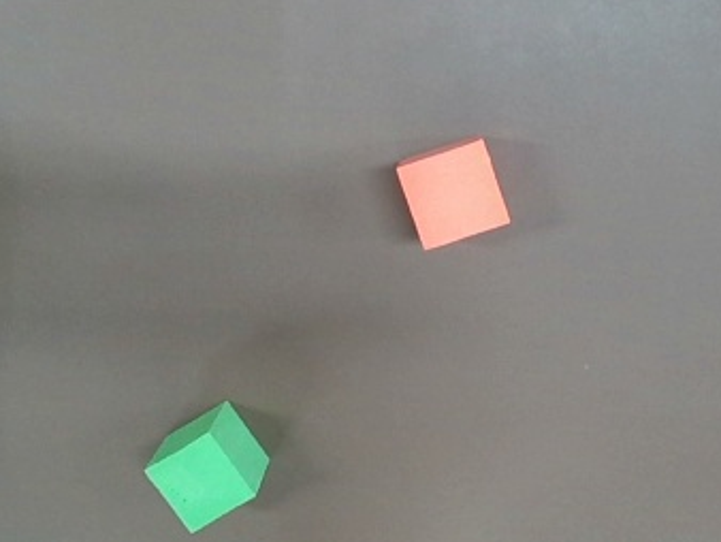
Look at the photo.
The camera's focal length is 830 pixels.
Between point (271, 538) and point (446, 131), the nearer to the camera turns out to be point (446, 131).
Point (291, 481) has a depth from the camera of 0.684 metres.
Measured in 3D, the distance from point (291, 274) to point (562, 214) is 0.211 metres.
Point (562, 214) is at a depth of 0.612 metres.
The direct distance between point (291, 481) and point (600, 451) works out to 0.253 metres.
Measured in 3D, the distance from point (361, 152) to point (446, 131) is 0.065 metres.
The distance from the camera to point (600, 451) is 0.655 metres.
